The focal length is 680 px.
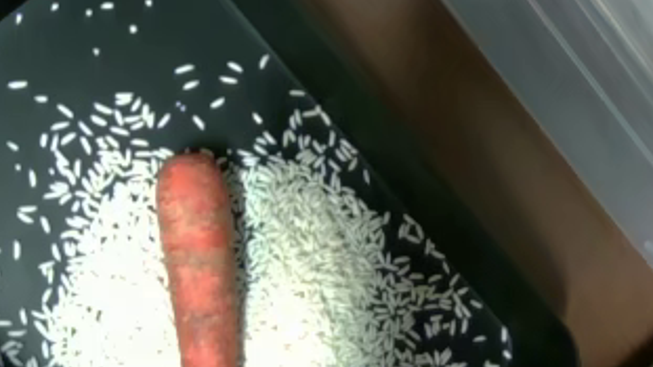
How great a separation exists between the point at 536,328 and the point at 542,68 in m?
0.11

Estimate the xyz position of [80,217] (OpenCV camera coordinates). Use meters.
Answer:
(-0.096, 0.013, 0.270)

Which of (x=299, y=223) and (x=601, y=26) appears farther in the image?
(x=299, y=223)

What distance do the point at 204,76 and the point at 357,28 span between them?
7.0 centimetres

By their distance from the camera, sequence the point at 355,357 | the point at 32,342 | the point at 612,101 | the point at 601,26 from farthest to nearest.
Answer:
the point at 355,357 > the point at 32,342 > the point at 612,101 > the point at 601,26

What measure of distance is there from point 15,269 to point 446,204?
173 millimetres

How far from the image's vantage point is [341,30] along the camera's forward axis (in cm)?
29.7

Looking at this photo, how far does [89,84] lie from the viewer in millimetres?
273

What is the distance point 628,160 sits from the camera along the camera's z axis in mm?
266

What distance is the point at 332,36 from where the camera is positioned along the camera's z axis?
0.30 m

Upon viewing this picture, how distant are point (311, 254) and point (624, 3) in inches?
7.53

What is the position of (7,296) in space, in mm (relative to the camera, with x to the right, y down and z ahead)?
(-122, 44, 264)

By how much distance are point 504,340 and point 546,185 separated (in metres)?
0.07

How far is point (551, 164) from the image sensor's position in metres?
0.31

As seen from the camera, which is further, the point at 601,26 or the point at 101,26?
the point at 101,26

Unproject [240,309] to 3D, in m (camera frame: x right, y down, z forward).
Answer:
(-0.035, 0.052, 0.280)

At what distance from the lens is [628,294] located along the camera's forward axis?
31.8cm

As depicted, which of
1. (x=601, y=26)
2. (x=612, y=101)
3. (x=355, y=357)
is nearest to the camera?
(x=601, y=26)

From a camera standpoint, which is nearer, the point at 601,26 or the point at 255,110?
the point at 601,26

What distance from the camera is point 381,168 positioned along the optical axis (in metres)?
0.29

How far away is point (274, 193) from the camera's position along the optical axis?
285 mm

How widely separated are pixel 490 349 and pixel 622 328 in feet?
0.23

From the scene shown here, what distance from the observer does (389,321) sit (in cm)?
29.2
